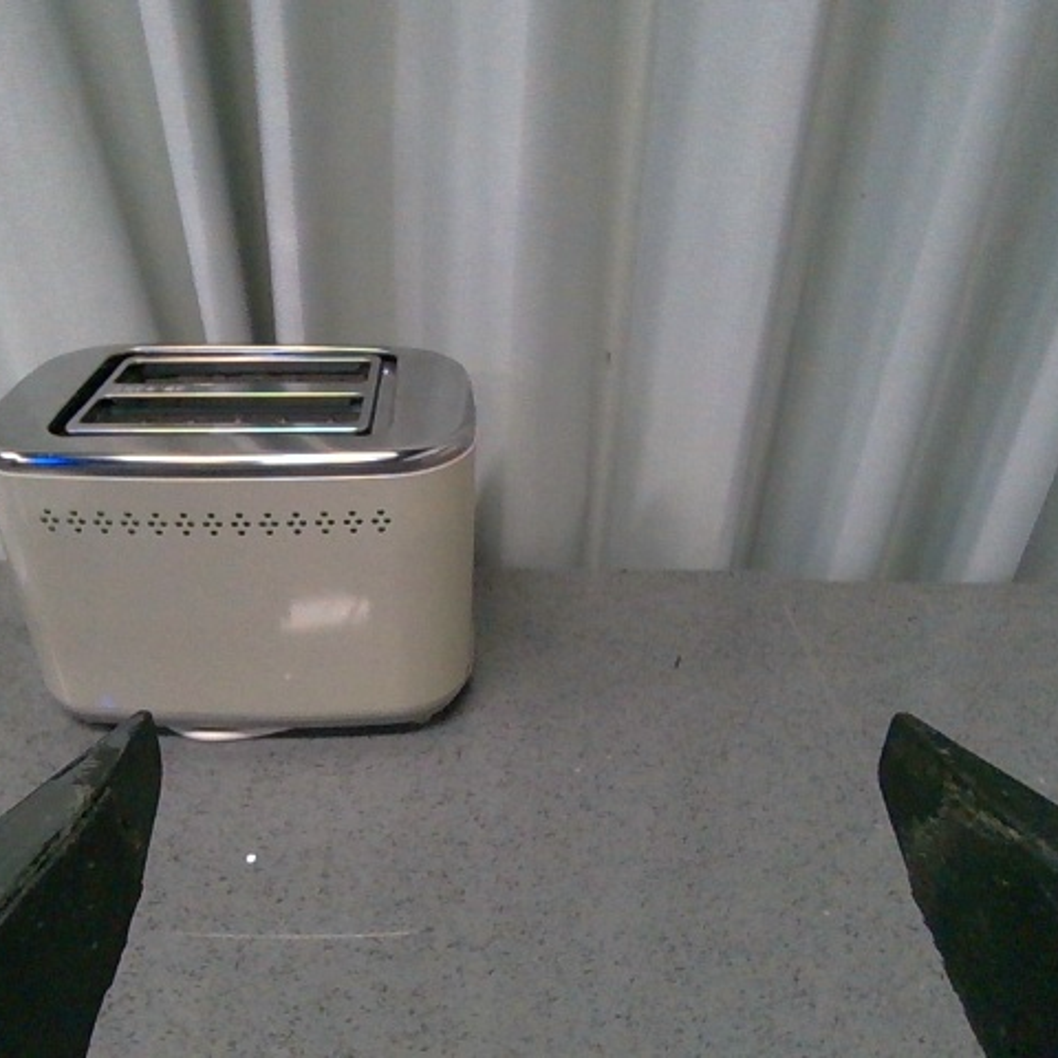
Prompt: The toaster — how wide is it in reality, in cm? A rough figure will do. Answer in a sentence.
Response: The toaster is approximately 23 cm in width.

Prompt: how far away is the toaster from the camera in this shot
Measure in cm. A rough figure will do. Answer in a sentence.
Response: From the lens, the toaster is about 42 cm away.

